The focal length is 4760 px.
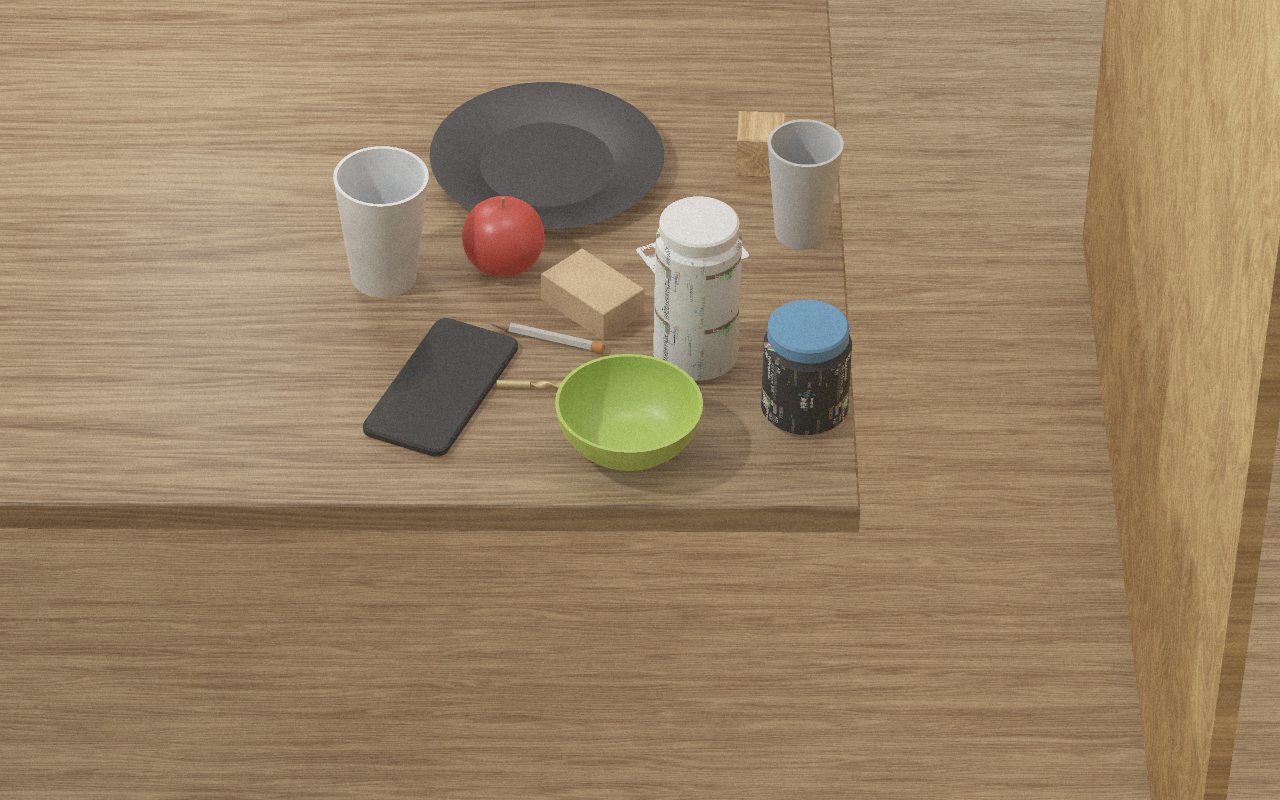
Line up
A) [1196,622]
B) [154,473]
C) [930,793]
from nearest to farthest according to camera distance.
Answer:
[154,473]
[1196,622]
[930,793]

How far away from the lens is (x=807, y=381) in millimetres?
3951

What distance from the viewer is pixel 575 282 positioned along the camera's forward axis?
409.6 centimetres

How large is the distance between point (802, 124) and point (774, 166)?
0.054 meters

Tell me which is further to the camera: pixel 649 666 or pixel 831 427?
pixel 649 666

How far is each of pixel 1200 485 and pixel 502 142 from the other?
2.281ft

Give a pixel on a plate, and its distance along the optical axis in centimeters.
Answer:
(549, 152), 427.0 centimeters

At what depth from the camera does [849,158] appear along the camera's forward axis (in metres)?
5.246

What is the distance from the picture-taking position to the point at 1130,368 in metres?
4.706

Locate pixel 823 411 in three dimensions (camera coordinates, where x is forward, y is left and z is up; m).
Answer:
(3.976, -0.153, -0.010)

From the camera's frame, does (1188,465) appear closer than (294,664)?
Yes

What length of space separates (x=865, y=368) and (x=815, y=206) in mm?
857

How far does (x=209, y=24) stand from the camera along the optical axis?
4.410 metres

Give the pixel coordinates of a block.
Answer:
(755, 141)

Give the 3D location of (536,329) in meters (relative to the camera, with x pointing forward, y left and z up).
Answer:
(4.081, 0.089, 0.060)

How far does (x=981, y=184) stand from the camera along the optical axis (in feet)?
17.112

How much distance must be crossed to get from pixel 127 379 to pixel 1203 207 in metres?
0.951

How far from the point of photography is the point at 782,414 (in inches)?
156.81

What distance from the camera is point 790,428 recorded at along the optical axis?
3989 millimetres
